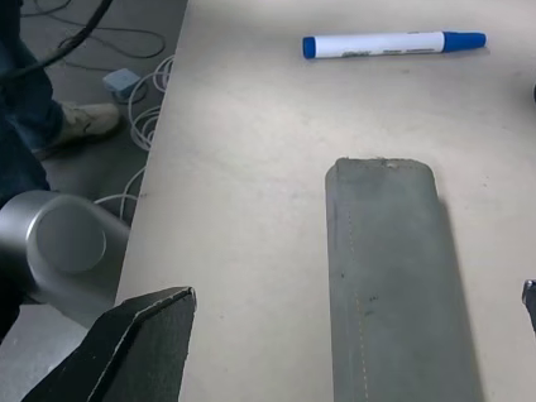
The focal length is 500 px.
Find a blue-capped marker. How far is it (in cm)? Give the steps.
Position in the image: (416, 42)
Endpoints: (302, 47), (484, 40)
Span in the image = √((484 − 302)² + (47 − 40)²) = 182 px
Actual span ≈ 12.2 cm
Depth = focal length × actual span ÷ span in the image = 500 × 12.2 ÷ 182 = 33.5 cm
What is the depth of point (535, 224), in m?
0.260
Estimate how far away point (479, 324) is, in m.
0.234
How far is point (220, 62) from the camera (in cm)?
31.4
